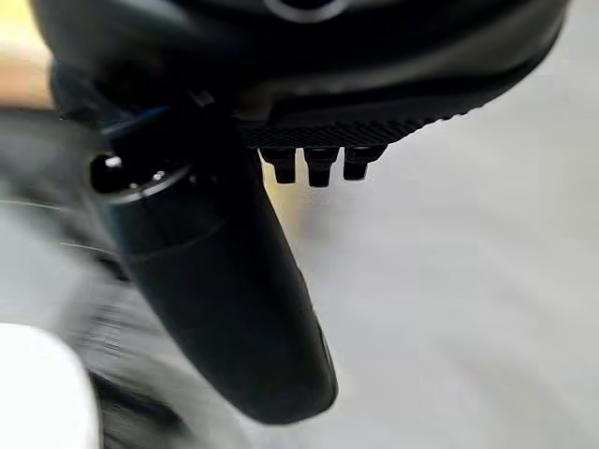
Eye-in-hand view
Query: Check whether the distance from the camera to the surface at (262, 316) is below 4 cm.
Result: Nope
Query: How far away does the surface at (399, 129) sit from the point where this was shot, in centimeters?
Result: 7.3
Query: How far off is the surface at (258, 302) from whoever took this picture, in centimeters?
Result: 6.7
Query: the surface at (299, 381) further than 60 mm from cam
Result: Yep
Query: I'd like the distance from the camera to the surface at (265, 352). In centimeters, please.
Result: 7.4
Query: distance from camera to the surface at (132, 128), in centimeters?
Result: 5.3
